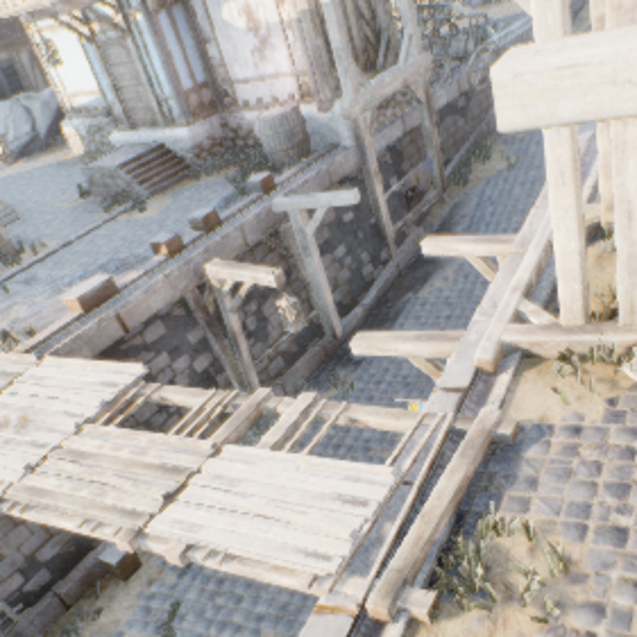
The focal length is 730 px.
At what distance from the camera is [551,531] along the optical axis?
17.7 ft

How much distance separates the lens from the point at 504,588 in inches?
199

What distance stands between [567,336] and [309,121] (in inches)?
437

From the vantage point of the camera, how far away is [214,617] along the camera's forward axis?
32.7 feet

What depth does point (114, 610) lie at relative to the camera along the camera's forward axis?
10690 mm

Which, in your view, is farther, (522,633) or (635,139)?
(635,139)

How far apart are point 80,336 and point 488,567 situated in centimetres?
828

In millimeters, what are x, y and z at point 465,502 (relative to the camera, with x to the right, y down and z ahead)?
(1275, 1593, 5977)

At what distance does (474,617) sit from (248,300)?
33.2ft

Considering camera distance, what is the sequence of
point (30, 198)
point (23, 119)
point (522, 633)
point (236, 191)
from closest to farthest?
point (522, 633)
point (236, 191)
point (30, 198)
point (23, 119)

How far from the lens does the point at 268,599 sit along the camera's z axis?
9.98 m

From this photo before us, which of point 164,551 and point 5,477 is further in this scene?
point 5,477

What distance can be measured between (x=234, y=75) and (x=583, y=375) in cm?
1327

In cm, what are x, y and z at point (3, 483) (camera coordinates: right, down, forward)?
(-334, 182, 784)

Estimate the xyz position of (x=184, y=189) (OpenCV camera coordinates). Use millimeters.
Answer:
(-2975, -2769, 17670)

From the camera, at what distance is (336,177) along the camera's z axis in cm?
1624

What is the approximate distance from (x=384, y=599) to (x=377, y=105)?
1402cm

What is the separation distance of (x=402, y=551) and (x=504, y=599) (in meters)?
0.86

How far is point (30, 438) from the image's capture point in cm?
859

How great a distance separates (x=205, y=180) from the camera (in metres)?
17.9

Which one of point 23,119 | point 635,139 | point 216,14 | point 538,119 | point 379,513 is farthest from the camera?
point 23,119

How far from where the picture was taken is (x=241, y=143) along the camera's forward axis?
738 inches

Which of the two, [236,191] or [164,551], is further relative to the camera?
[236,191]
